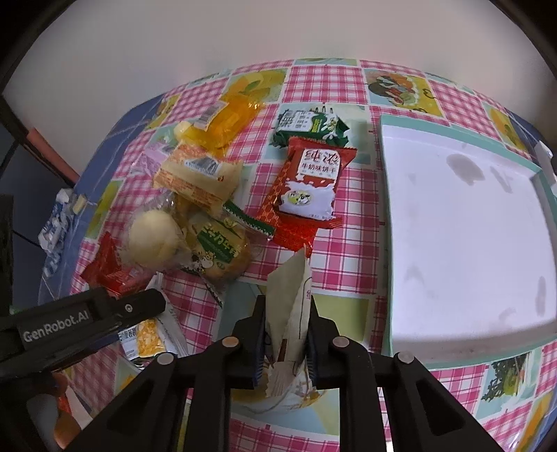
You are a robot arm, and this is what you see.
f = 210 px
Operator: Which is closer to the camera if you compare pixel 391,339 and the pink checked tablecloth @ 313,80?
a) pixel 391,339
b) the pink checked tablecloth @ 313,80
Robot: a)
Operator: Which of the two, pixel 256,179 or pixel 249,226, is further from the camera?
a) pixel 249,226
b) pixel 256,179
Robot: b)
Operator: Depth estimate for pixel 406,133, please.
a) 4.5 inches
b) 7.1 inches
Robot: b)
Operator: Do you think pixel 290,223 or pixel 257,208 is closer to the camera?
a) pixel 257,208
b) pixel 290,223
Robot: b)
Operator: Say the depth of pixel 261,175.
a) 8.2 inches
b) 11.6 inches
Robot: a)
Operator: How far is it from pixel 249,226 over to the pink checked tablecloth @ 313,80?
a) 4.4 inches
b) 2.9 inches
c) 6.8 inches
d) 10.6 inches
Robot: d)
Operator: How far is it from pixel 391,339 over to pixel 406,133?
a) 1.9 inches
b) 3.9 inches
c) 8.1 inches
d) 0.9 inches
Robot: c)
